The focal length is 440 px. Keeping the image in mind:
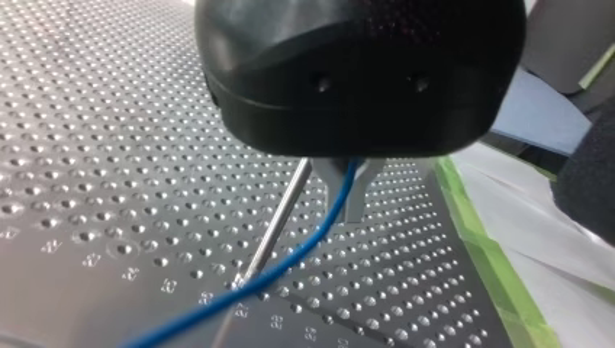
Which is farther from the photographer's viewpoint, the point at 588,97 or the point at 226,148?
the point at 588,97

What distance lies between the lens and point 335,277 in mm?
294

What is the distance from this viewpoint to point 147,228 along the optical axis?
0.846 feet

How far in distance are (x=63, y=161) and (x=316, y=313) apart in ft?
0.608

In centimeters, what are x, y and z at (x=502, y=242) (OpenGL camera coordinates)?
(20.1, -5.8, -46.8)

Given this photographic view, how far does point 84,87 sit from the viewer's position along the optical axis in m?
0.370

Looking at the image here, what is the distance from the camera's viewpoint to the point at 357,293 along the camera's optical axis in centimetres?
28.9

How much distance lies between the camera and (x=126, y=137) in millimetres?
332

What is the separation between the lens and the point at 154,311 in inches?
8.35

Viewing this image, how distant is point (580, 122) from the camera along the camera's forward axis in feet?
3.573

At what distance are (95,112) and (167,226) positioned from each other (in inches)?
5.42

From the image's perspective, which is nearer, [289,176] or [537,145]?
[289,176]

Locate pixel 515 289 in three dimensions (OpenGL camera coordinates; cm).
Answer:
(17.9, -8.9, -38.9)

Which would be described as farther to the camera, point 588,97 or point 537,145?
point 588,97

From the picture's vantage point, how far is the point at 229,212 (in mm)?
306

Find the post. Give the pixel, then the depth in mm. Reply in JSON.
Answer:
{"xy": [276, 224], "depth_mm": 236}

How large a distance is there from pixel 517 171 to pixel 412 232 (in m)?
0.491

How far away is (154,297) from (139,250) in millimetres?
35
